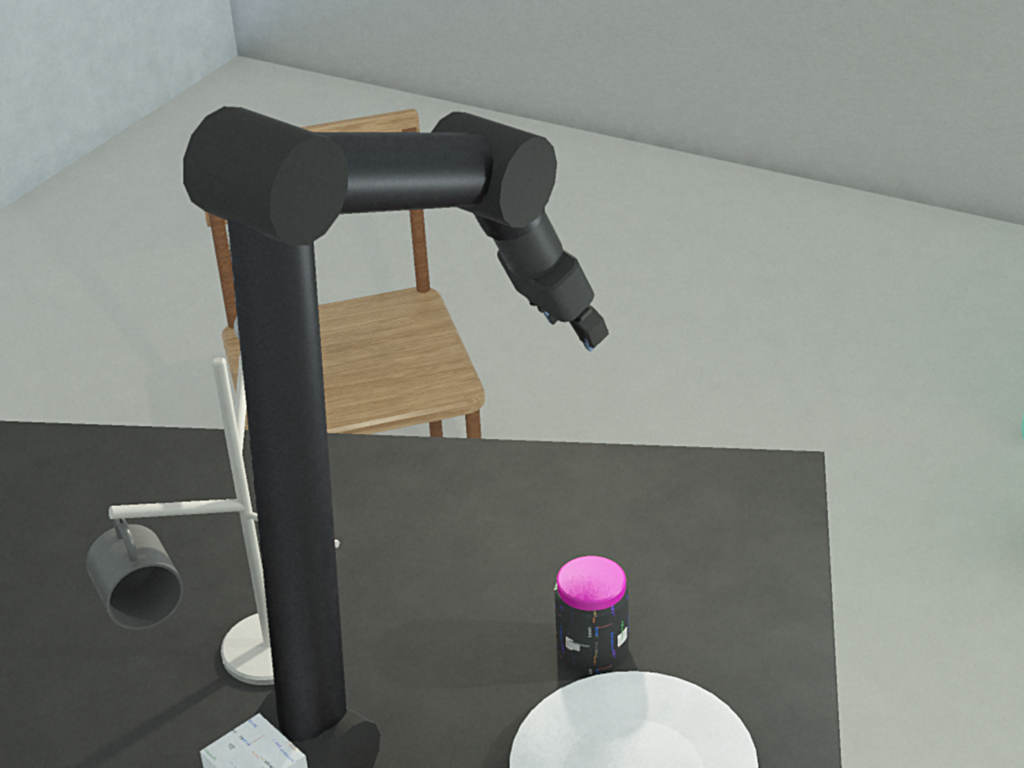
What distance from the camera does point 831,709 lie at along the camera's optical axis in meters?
1.832

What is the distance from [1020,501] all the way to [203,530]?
1.947m

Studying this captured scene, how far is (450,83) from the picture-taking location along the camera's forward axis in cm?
499.8

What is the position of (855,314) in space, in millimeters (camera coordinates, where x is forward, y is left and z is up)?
(4012, -829, 168)

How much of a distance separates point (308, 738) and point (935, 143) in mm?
3114

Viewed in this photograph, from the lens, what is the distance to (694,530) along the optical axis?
2082mm

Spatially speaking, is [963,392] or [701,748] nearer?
[701,748]

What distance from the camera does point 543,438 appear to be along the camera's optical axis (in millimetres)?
3672

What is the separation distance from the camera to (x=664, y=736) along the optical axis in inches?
71.07

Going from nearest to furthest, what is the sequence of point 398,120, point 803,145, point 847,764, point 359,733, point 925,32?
point 359,733
point 847,764
point 398,120
point 925,32
point 803,145

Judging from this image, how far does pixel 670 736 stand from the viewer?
1805 millimetres

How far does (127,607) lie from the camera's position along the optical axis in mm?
1802

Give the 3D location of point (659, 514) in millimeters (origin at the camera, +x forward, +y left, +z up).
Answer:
(2110, -187, -166)

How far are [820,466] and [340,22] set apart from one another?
3.286 meters

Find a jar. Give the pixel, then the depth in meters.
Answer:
(591, 615), 1.830 meters

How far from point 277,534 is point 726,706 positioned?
578 millimetres

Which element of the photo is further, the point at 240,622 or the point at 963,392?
the point at 963,392

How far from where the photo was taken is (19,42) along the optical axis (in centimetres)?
451.4
